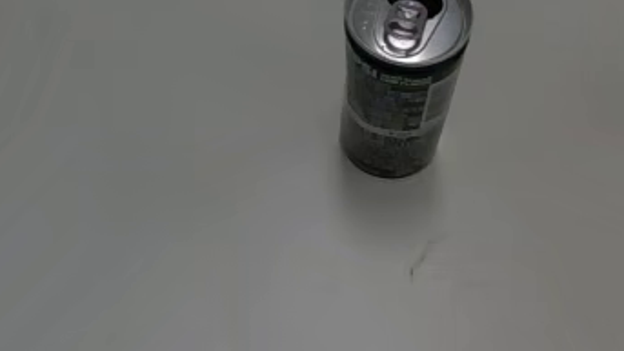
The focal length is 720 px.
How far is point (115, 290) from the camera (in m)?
0.329
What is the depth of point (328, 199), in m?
0.359
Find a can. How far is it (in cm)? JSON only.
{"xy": [404, 73], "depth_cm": 28.0}
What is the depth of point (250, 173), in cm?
35.9
